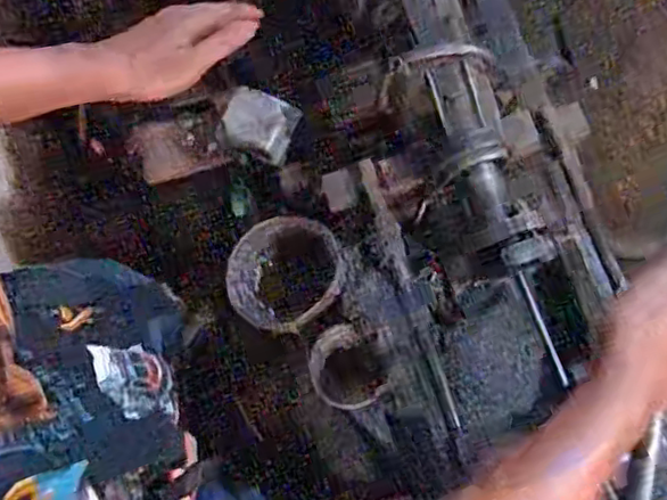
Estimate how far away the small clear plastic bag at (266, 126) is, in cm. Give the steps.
Endpoints: (222, 110), (292, 139)
True size ≈ 8.8 cm
Size in the image = √((292 - 222)² + (139 - 110)²) = 76 px
Focal length ≈ 670 px
Depth = focal length · true size / size in the image = 670 · 8.8 / 76 = 77.6 cm
